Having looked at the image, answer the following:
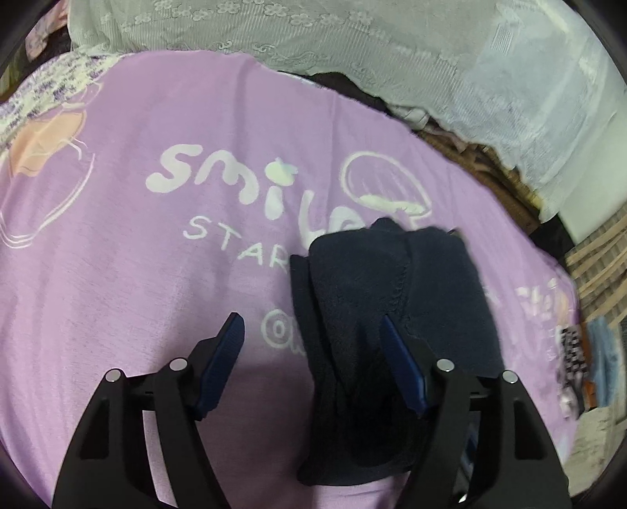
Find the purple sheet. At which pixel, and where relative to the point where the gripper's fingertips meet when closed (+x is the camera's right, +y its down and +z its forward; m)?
[137, 282], offset (-0.113, -0.018, -0.004)

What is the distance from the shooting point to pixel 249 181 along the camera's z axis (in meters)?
0.204

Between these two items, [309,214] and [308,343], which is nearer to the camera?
[308,343]

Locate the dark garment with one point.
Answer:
(396,313)

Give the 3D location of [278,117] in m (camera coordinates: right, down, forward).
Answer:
(-0.045, -0.183, 0.278)

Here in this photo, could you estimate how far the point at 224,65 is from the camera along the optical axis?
29.2 cm

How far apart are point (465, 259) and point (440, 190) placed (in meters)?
0.229

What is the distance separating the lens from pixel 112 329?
10.3 centimetres

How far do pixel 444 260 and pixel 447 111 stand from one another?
20.00 inches

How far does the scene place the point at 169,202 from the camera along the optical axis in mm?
166

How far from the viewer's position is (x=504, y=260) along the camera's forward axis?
35.0 cm

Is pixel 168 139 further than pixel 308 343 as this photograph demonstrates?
Yes

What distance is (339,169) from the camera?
28.9 cm

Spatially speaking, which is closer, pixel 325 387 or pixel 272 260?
pixel 325 387

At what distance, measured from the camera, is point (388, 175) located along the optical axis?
33.0cm

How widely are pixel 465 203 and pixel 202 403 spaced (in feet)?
1.507

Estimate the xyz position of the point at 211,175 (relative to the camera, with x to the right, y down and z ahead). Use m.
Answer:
(-0.090, -0.073, 0.193)

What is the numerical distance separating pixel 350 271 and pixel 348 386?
0.248ft

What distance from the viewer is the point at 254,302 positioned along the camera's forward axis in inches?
6.03
